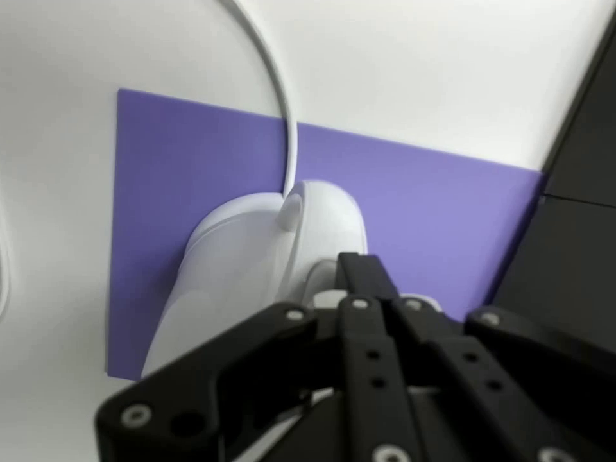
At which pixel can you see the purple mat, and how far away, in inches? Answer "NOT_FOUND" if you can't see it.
420,205, 13.4 inches
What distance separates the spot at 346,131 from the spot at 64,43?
7.4 inches
